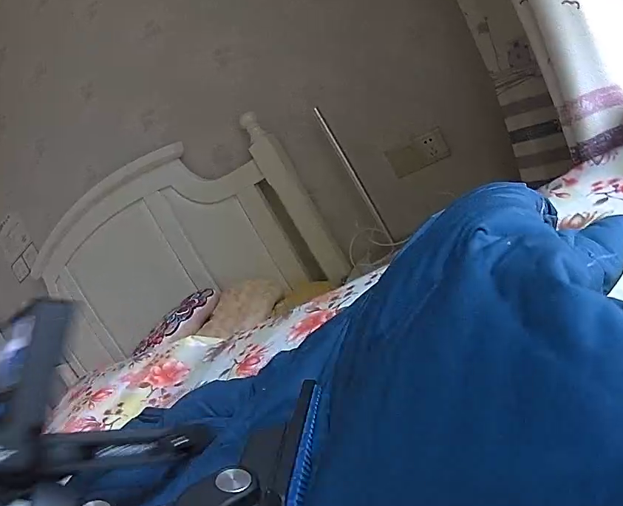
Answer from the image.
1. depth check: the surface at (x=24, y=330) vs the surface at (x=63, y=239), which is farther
The surface at (x=63, y=239)
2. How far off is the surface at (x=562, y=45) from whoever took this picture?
Approximately 0.48 m
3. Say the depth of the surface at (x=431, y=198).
Approximately 1.29 m
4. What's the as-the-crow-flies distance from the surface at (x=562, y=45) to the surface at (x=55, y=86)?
Approximately 1.74 m
